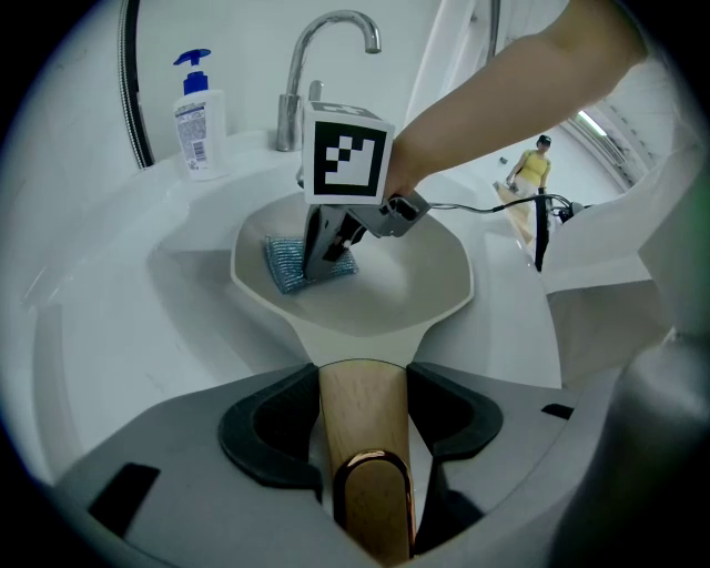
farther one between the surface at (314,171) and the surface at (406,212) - the surface at (406,212)
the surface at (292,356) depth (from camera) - 0.16 m
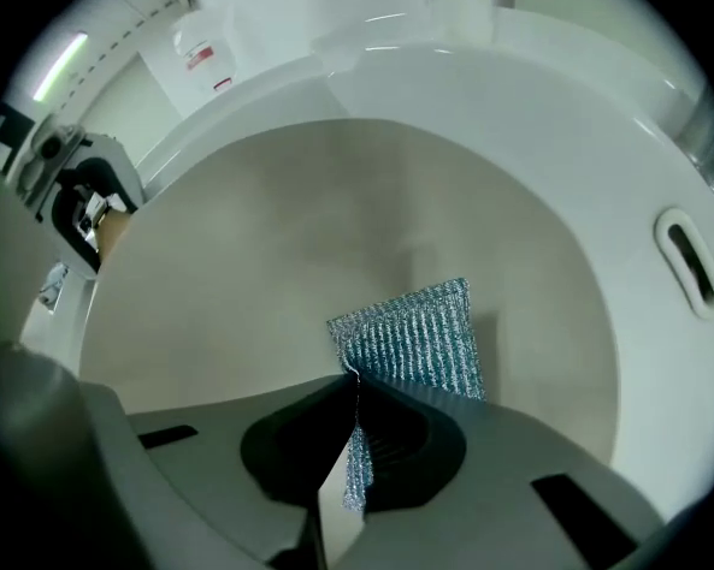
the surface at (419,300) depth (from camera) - 0.11 m
